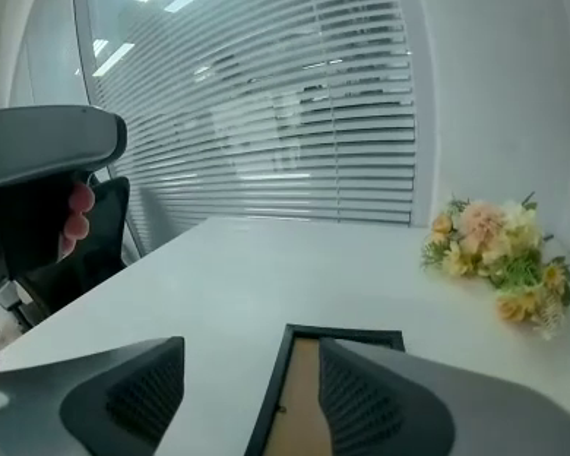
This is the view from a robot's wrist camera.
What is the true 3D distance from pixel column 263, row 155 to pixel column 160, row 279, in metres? 0.367 m
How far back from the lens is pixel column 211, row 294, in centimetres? 32.0 cm
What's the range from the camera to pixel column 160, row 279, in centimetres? 36.2 cm
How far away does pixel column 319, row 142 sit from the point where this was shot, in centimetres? 46.2 cm
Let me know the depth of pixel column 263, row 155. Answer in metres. 0.526 m
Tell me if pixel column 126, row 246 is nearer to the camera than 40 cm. Nope
